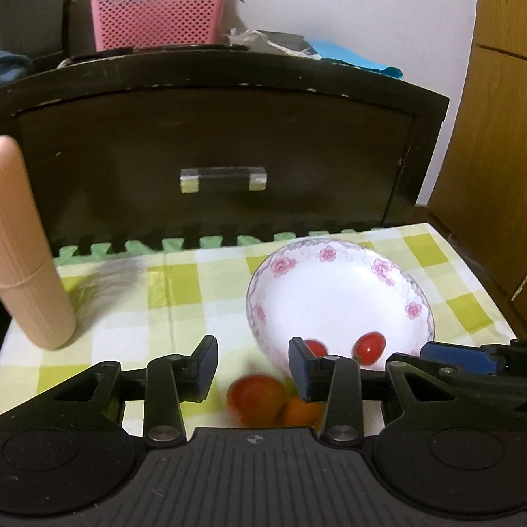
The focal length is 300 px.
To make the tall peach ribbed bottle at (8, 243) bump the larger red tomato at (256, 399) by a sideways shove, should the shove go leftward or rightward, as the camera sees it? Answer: Rightward.
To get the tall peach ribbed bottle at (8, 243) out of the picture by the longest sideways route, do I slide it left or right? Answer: Right.
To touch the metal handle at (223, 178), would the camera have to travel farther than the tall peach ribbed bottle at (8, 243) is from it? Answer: Yes.
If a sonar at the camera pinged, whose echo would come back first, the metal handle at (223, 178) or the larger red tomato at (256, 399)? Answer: The larger red tomato.
